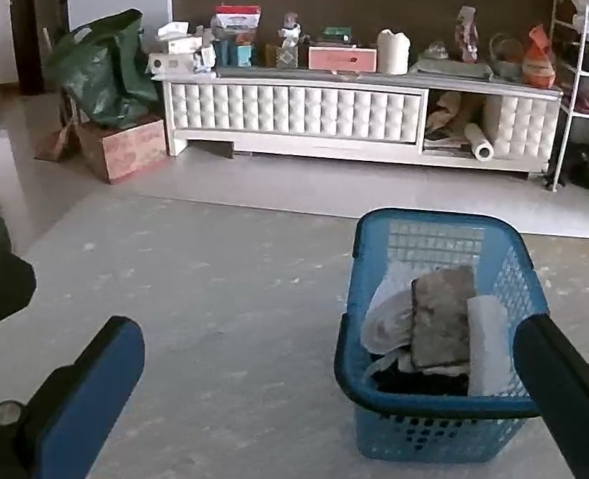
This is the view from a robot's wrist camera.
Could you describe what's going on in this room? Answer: A blue plastic basket holding cloth-like items sits on a grey floor between the gripper's jaws. Behind it, a long, low white cabinet with a tufted-looking front is topped with assorted household items. A dark green bag rests on a reddish box to the left.
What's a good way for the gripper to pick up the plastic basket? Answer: Grip its rim firmly and keep it level.
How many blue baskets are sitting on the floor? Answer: Just one
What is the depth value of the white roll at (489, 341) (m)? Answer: 0.36
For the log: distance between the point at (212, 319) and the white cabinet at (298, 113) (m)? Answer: 1.37
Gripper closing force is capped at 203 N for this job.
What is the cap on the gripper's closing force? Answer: 203 N
